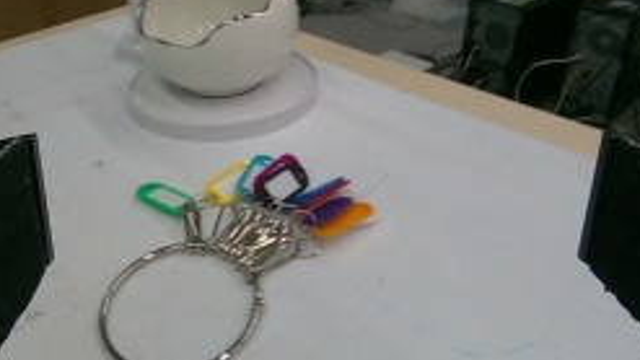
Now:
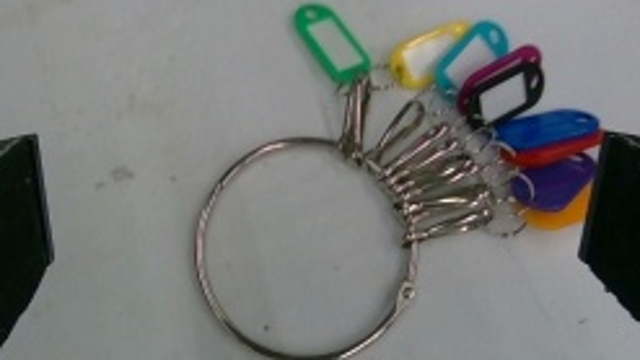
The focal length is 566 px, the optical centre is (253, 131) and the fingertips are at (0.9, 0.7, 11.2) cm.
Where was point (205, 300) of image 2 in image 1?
out of view
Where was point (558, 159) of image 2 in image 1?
[325, 199]
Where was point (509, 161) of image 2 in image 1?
[296, 210]
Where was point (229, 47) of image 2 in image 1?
[96, 223]
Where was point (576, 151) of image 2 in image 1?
[334, 191]
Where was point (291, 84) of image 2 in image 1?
[145, 228]
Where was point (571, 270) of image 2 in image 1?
[364, 257]
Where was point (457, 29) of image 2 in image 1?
[242, 164]
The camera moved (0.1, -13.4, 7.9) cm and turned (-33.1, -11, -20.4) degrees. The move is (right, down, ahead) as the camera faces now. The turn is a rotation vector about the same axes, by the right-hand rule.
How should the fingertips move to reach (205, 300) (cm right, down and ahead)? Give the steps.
Same point in image 1: out of view, so can't triangulate
Depth by eye ~ 20.9 cm
Right of the camera = (x - centre x) * depth / focal length = (205 - 253) * 20.9 / 566 = -1.8 cm
Down from the camera = (y - centre y) * depth / focal length = (300 - 131) * 20.9 / 566 = 6.2 cm
From the fingertips = (right, down, depth) - fingertips = (-1.8, 6.2, 20.9) - (0.9, 0.7, 11.2) = (-2.7, 5.5, 9.7) cm
If I closed now, would that point be between the fingertips? no
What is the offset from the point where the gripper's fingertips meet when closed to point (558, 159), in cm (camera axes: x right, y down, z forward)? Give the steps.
Same point in image 1: (325, 199)
Lens distortion: small
With the camera's turn undone = (325, 199) rotated by (33.1, 11, 20.4) degrees = (484, -98)
Parallax in y = -98 - 159 = -257 px
Pixels from centre = -98 - 131 = -229 px
Depth = (focal length * move down - pixels from centre * move ahead) / parallax = (566 * (-13.4) - (-229) * 7.9) / (-257) = (-7584.4 - (-1809.1)) / (-257) = -5775.3 / (-257) = 22.5 cm
Right of the camera = (x - centre x) * depth / focal length = (558 - 253) * 22.5 / 566 = 12.1 cm
Down from the camera = (y - centre y) * depth / focal length = (159 - 131) * 22.5 / 566 = 1.1 cm
From the fingertips = (right, down, depth) - fingertips = (12.1, 1.1, 22.5) - (0.9, 0.7, 11.2) = (11.2, 0.4, 11.3) cm
If I closed now, would that point be between the fingertips? no
